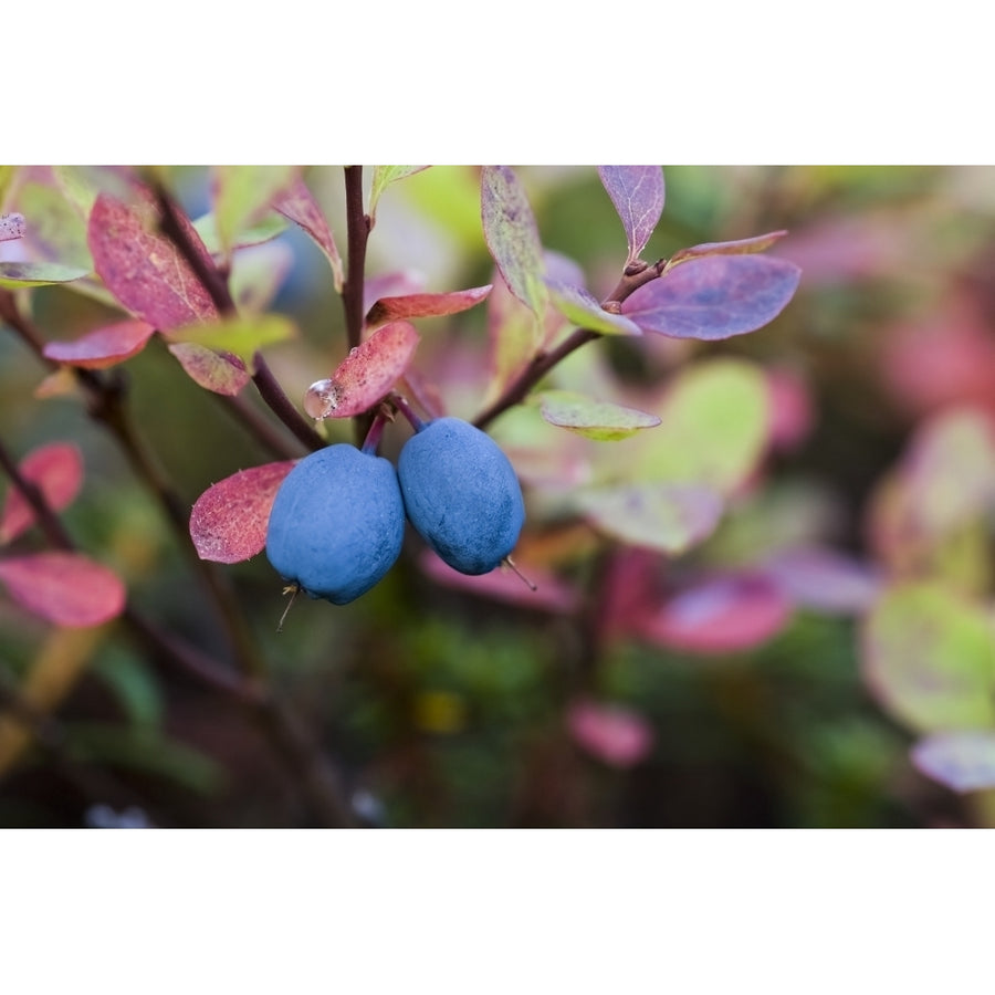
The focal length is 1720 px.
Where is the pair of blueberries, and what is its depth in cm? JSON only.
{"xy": [377, 501], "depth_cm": 11.7}
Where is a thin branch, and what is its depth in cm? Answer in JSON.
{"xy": [568, 343], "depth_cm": 12.7}
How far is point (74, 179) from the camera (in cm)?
12.9
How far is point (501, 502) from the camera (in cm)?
11.9
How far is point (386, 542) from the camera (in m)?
0.12
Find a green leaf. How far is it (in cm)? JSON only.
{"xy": [513, 237], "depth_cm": 12.3}
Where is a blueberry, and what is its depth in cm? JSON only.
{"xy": [461, 494], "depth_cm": 11.7}
